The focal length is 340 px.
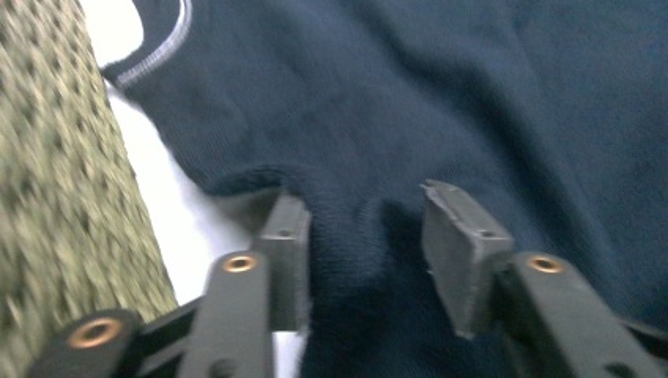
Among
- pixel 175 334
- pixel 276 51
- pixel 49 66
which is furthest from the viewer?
pixel 276 51

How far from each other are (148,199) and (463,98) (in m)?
0.165

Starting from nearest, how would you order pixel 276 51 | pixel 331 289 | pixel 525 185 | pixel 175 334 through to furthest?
pixel 175 334, pixel 331 289, pixel 525 185, pixel 276 51

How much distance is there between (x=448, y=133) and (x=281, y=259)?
120mm

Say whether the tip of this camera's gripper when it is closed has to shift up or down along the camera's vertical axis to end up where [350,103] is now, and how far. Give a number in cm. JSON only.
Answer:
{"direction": "up", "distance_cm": 5.0}

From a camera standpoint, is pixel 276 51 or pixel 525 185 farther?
pixel 276 51

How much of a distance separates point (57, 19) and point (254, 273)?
7.24 inches

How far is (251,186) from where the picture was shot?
0.129 m

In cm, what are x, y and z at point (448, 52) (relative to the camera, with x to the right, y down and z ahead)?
(6.2, -7.4, 18.5)

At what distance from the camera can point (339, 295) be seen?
0.091 metres

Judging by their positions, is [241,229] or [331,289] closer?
[331,289]

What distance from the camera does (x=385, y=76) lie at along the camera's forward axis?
183 millimetres

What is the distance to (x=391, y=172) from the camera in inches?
5.69

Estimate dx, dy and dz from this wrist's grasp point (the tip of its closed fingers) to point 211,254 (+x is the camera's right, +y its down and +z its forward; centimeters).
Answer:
(-6.5, 2.2, 4.0)

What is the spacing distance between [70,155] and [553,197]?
17.6 centimetres

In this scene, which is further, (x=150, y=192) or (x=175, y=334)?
(x=150, y=192)

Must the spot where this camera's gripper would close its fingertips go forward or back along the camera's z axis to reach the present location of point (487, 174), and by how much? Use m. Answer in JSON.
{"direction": "forward", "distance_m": 0.041}

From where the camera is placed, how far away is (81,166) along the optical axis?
0.358ft

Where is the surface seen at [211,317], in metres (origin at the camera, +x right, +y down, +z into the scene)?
(-0.019, 0.020, 0.053)

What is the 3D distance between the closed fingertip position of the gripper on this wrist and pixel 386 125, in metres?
0.065

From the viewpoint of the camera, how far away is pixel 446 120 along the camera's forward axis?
169 millimetres

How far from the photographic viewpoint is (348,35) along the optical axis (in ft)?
0.644

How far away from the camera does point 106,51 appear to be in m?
0.216

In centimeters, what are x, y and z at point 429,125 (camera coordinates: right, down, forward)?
(4.6, -3.1, 16.6)

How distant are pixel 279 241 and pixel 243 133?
0.109 metres

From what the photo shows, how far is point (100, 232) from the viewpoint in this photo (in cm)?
10.1

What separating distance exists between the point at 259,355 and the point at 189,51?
0.197 m
